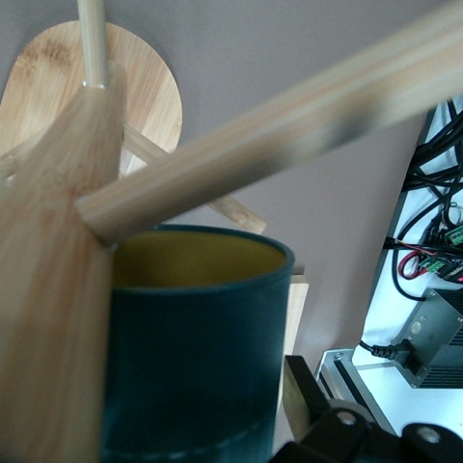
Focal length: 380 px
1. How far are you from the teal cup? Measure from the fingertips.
I'd put it at 85 millimetres.
